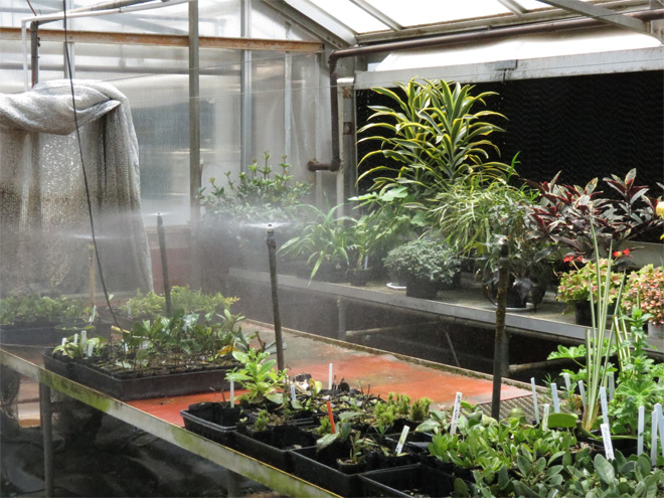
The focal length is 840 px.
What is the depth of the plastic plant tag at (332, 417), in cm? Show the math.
Endpoints: (328, 399), (334, 434)
True span: about 7.0 cm
Span in pixels = sqrt((334 - 328)^2 + (434 - 399)^2) = 36 px
Distance = focal length * true span / span in pixels = 840 * 7.0 / 36 = 163.3 cm
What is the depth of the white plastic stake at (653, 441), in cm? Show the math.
Endpoints: (655, 410), (653, 466)
True span: about 9.5 cm
Span in pixels = sqrt((655 - 653)^2 + (466 - 410)^2) = 56 px
Distance = focal length * true span / span in pixels = 840 * 9.5 / 56 = 142.5 cm
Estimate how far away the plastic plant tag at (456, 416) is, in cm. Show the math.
Endpoints: (459, 392), (452, 435)
True span: about 8.1 cm
Span in pixels = sqrt((459 - 452)^2 + (435 - 392)^2) = 44 px
Distance = focal length * true span / span in pixels = 840 * 8.1 / 44 = 154.6 cm
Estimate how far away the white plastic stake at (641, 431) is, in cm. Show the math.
Endpoints: (641, 406), (640, 455)
True span: about 8.6 cm
Span in pixels = sqrt((641 - 640)^2 + (455 - 406)^2) = 49 px
Distance = focal length * true span / span in pixels = 840 * 8.6 / 49 = 147.4 cm
